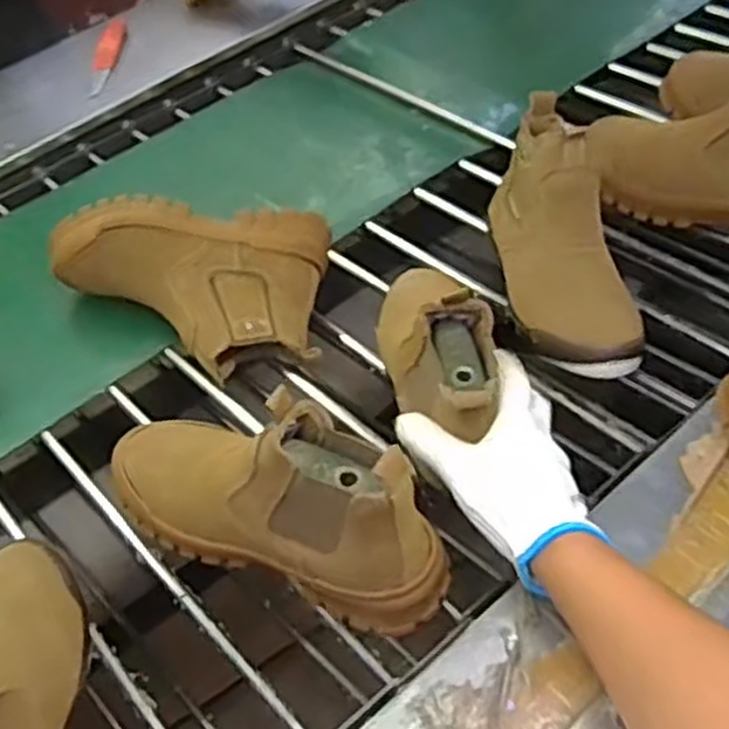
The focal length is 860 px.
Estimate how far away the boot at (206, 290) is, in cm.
81.7
